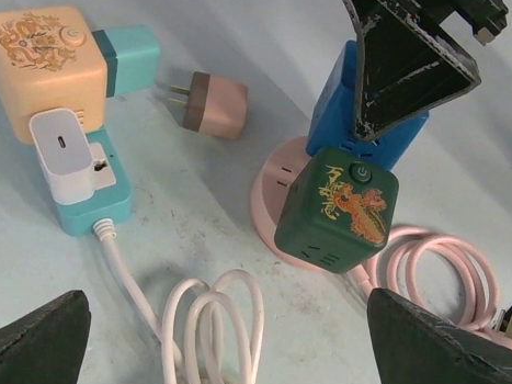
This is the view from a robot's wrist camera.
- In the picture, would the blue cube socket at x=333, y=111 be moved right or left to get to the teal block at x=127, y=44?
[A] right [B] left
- [B]
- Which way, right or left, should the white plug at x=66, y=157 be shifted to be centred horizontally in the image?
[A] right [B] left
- [A]
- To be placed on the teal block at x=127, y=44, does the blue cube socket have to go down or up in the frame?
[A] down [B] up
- [B]
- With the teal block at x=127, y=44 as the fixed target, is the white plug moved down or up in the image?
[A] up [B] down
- [A]
